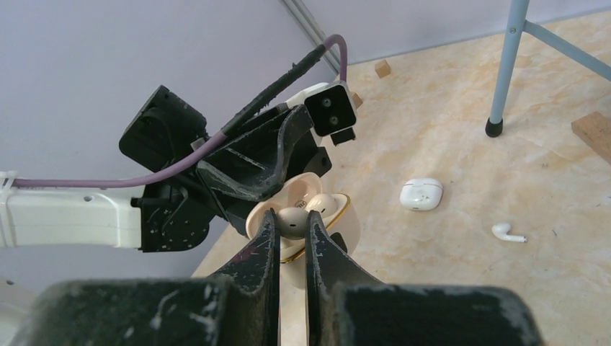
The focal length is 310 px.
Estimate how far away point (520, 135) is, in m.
0.386
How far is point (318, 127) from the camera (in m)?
0.298
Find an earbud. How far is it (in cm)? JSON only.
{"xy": [323, 203], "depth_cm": 16.4}
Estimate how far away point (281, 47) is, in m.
0.809
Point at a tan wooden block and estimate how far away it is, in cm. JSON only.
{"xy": [591, 127], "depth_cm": 32.3}
